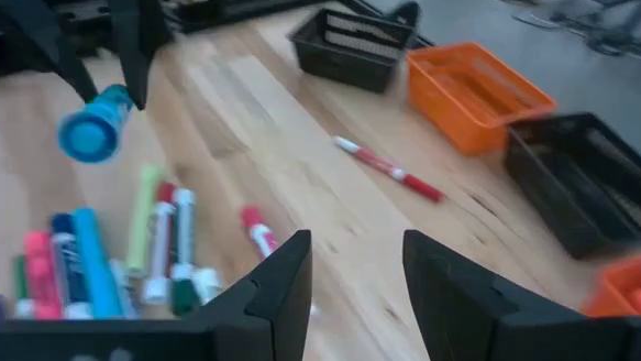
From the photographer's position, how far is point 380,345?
0.27 metres

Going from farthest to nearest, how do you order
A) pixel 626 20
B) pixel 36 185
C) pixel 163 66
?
pixel 626 20 → pixel 163 66 → pixel 36 185

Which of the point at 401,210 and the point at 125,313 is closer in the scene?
the point at 125,313

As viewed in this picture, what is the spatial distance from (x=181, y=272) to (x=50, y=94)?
13.75 inches

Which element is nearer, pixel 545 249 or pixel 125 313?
pixel 125 313

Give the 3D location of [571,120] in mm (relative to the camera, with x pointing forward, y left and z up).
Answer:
(388, -277, 66)

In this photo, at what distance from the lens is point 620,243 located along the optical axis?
0.916ft

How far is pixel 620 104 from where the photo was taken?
199.0cm

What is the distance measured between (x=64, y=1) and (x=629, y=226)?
51.1 cm

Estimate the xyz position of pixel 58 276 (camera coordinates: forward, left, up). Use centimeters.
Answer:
(28.4, 20.9, -7.7)

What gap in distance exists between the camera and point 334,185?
14.81 inches

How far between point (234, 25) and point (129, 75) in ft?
1.45

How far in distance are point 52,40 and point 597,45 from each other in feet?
10.18

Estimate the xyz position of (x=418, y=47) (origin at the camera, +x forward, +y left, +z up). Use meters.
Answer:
(0.553, -0.153, 0.207)

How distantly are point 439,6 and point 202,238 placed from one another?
2.99 metres

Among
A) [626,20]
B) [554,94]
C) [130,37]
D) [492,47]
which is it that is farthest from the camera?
[626,20]

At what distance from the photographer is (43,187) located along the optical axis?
1.177 feet

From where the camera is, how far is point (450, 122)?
0.41m

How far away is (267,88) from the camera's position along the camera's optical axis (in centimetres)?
48.5

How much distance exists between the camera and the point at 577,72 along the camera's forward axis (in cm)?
219.2

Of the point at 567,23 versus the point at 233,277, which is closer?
the point at 233,277

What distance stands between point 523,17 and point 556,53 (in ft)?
1.73

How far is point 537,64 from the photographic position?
2.23m
